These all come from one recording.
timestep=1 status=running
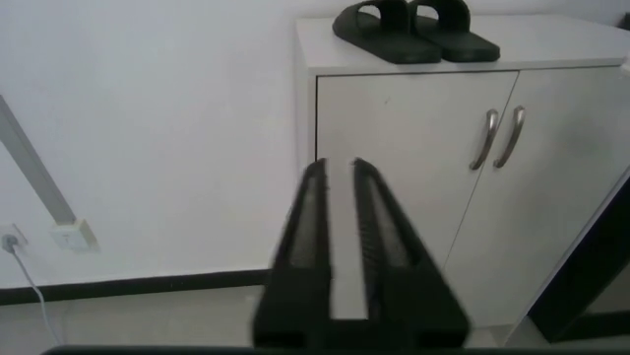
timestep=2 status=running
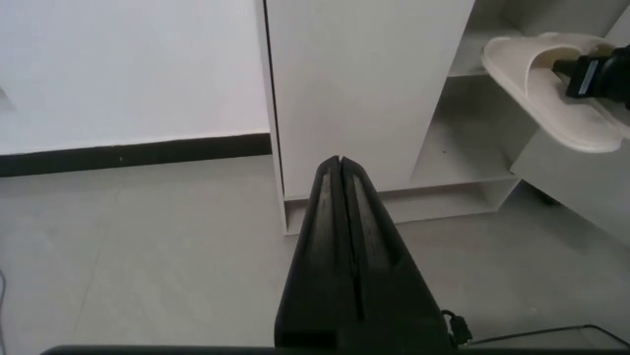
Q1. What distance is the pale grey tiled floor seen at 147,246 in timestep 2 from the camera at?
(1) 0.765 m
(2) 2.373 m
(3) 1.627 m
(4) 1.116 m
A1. (1)

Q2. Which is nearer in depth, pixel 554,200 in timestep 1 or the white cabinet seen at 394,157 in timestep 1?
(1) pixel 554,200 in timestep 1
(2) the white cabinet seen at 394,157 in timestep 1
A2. (2)

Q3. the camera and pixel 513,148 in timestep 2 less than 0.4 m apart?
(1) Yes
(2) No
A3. (2)

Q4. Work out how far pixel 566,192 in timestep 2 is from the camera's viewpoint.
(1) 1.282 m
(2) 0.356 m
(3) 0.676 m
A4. (3)

